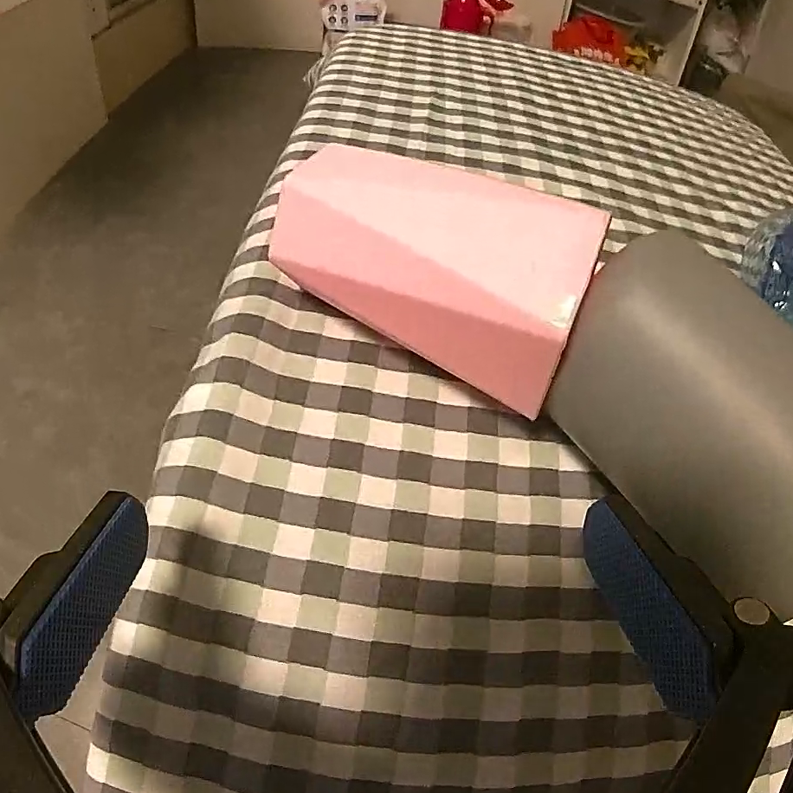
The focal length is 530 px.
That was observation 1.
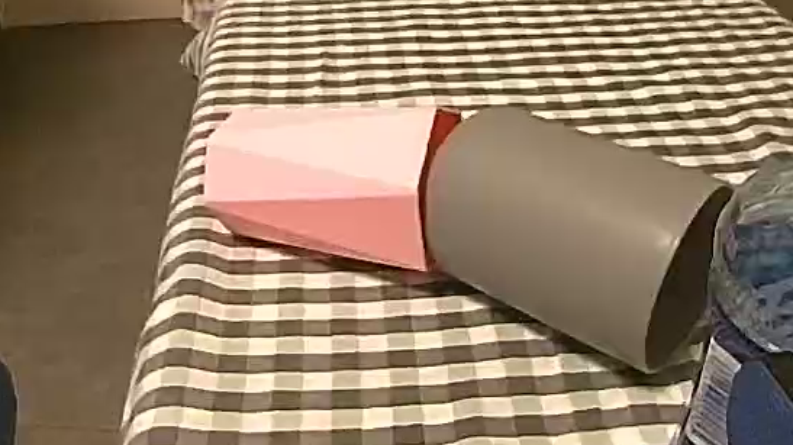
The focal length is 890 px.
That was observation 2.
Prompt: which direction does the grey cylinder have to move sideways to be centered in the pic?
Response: left

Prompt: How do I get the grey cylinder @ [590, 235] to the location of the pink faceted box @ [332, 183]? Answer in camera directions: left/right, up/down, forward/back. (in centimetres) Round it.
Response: 8 to the left, 1 up, 5 forward

